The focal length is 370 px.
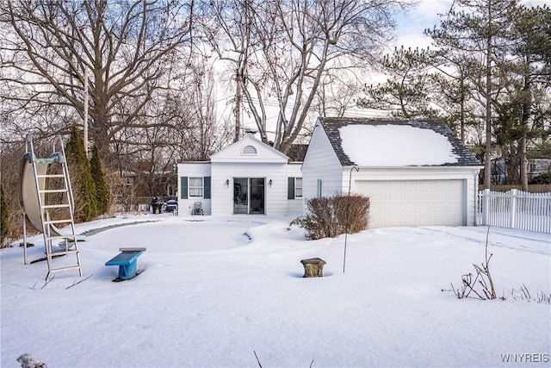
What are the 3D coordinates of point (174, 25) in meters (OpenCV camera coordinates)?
(-6.17, -9.67, 22.53)

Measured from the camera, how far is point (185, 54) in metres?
22.6

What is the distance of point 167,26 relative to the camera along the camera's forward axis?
73.6 ft

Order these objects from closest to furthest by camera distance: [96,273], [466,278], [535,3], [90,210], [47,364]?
[47,364], [466,278], [96,273], [90,210], [535,3]

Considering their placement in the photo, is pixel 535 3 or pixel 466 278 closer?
pixel 466 278

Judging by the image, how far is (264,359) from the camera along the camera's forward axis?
10.1ft

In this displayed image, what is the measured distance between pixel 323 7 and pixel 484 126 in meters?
15.5

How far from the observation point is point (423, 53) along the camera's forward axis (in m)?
20.5

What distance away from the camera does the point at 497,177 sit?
32.9 m

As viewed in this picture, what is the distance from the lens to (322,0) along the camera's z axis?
2153 centimetres

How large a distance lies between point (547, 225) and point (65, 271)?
39.3 feet

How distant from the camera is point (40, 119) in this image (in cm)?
2123

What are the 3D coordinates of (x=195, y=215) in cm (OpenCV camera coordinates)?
(-389, 150, 1786)

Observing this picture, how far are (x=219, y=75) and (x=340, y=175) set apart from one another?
1690cm

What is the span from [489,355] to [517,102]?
20046 mm

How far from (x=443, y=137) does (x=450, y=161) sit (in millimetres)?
1663

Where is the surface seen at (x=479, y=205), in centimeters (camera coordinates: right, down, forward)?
(726, 76, 1312)

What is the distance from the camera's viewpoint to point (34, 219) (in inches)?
277

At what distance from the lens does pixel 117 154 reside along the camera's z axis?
2322 cm

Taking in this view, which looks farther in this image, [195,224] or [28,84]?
[28,84]

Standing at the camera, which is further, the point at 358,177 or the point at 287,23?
the point at 287,23

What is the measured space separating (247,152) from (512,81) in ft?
45.0

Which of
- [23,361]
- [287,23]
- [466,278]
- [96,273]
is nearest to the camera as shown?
[23,361]
